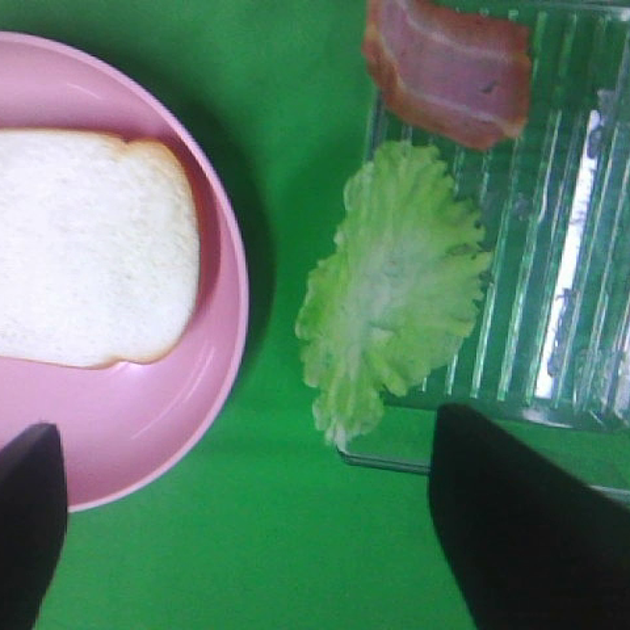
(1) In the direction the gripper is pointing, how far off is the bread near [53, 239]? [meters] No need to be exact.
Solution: Roughly 0.16 m.
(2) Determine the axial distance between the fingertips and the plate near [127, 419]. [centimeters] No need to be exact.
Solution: Roughly 16 cm.
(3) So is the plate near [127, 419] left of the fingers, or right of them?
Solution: Left.
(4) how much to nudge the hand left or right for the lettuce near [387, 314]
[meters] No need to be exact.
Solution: 0.06 m right.
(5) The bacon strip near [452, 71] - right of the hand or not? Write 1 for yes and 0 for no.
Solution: 1
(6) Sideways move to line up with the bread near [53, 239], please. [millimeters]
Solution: 71 mm left.
